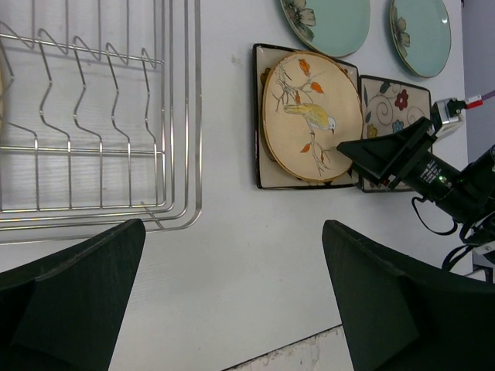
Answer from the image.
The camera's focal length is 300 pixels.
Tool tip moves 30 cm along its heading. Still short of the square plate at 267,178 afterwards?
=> No
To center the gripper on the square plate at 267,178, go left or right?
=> right
